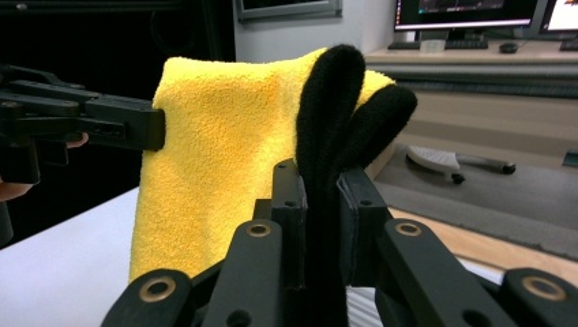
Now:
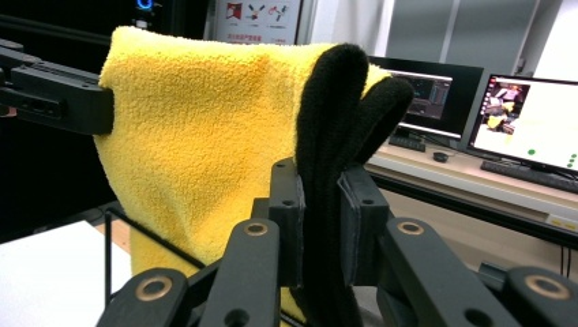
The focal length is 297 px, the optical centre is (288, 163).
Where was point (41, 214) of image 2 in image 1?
[131, 181]
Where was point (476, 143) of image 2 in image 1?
[551, 25]
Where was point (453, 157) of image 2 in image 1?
[522, 46]
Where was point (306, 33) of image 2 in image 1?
out of view
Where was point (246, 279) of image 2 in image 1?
on the gripper
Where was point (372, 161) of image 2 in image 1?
[430, 69]
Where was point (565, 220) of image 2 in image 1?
out of view
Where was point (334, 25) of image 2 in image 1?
out of view
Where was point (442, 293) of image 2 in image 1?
on the gripper
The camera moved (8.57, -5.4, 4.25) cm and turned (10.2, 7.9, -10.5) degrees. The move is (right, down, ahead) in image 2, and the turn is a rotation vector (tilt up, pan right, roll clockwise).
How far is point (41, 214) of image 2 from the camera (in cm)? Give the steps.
In image 1: (131, 181)
Lens distortion: small
Without the rotation = (131, 181) rotated by (-10.2, -7.9, 10.5) degrees = (65, 202)
Parallax in x = 65 - 41 = 24 px
Pixels from centre = 65 - 288 = -223 px
Depth = (focal length · move right - pixels from centre · move ahead) / parallax = (297 · 8.57 - (-223) · 4.25) / 24 = (2545.29 - (-947.75)) / 24 = 3493.04 / 24 = 145.5 cm
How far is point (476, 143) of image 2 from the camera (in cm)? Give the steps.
In image 1: (551, 25)
Lens distortion: small
Without the rotation = (551, 25) rotated by (-10.2, -7.9, 10.5) degrees = (488, 134)
Parallax in x = 488 - 476 = 12 px
Pixels from centre = 488 - 288 = 200 px
Depth = (focal length · move right - pixels from centre · move ahead) / parallax = (297 · 8.57 - 200 · 4.25) / 12 = (2545.29 - 850) / 12 = 1695.29 / 12 = 141.3 cm
